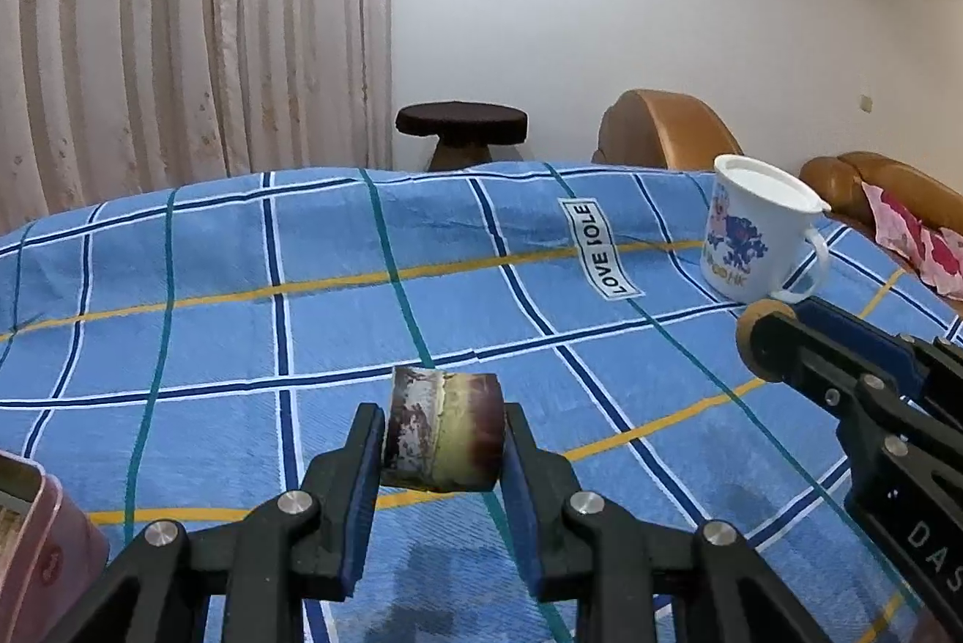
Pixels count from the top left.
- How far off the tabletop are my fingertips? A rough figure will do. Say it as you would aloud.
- six centimetres
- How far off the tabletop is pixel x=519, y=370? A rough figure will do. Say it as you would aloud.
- zero centimetres
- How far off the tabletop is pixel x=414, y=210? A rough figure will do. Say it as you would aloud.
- four centimetres
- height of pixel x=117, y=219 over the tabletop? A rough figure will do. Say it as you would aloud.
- five centimetres
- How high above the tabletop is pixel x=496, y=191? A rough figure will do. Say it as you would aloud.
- five centimetres
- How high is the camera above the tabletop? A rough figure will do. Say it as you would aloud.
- sixteen centimetres
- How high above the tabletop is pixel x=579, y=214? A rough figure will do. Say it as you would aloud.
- three centimetres
